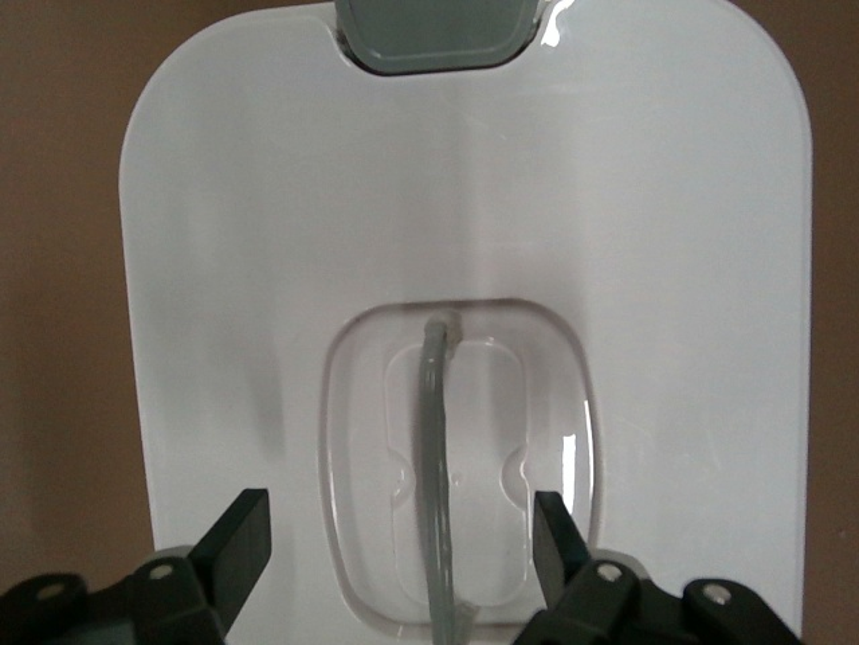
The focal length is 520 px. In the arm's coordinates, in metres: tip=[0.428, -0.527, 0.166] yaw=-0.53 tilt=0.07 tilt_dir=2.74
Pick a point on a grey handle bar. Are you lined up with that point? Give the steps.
Grey handle bar: pixel (436, 432)
Spot straight below the gripper: (409, 497)
Gap right in the image ≈ 0.010 m
Gap up in the image ≈ 0.024 m
Image right, in the arm's axes = (cos(yaw), sin(yaw)) = (cos(-0.53), sin(-0.53)) = (0.863, -0.506)
Image up, in the arm's axes = (-sin(yaw), cos(yaw)) = (0.506, 0.863)
Move = gap right × image right + gap up × image up = 0.010 × (0.863, -0.506) + 0.024 × (0.506, 0.863) = (0.021, 0.016) m
Target = tip + move = (0.428, -0.527) + (0.021, 0.016) = (0.449, -0.511) m
Length of the move = √(0.021² + 0.016²) = 0.026 m
Lined up (within 0.02 m)? 0.026 ≥ 0.02, so no
